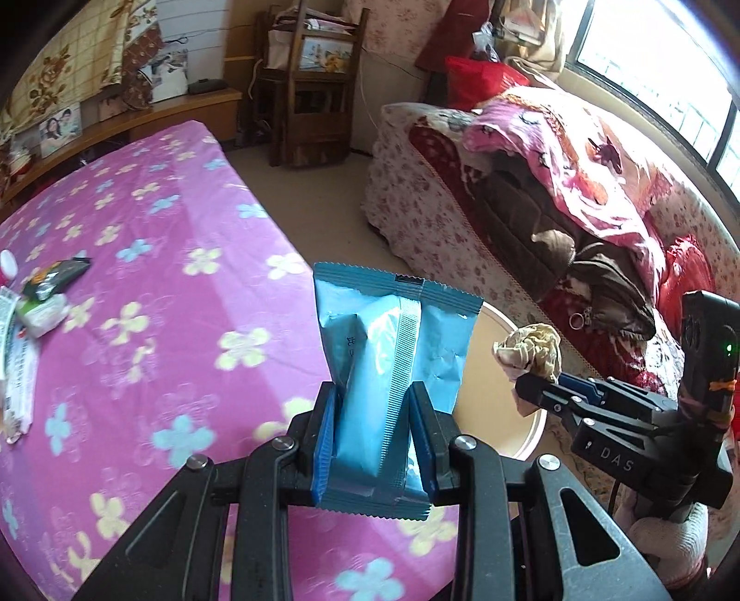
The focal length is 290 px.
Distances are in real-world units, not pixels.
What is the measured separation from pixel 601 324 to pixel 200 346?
641 millimetres

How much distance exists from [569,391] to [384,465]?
0.422 ft

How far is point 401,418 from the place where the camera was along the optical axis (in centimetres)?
10.5

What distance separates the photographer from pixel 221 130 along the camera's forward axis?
101.8cm

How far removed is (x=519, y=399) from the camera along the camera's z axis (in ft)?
0.572

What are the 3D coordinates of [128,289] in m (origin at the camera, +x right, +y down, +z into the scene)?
(-0.224, -0.026, 0.193)

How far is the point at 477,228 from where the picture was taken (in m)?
0.590

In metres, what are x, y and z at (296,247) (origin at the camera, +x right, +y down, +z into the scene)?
(-0.242, -0.235, 0.910)

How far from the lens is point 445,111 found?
1.950 ft

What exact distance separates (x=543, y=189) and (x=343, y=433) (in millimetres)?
633

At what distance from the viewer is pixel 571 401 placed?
0.131 m

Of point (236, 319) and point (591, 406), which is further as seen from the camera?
point (236, 319)

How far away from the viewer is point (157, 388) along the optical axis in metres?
0.156

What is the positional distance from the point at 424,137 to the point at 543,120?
0.298 m

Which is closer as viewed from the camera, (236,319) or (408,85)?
(236,319)

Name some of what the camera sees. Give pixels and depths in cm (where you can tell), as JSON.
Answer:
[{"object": "black wrapper", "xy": [55, 277]}, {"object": "tissue", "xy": [531, 351], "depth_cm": 15.9}, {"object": "white packet", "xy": [44, 317]}, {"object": "bin", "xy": [479, 385]}, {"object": "pink flowered table", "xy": [162, 323], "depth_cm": 18.5}, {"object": "light blue snack wrapper", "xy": [393, 351], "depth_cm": 11.5}]

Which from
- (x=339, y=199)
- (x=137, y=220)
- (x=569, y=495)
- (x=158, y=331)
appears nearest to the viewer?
(x=569, y=495)

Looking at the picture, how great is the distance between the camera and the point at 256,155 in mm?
1292
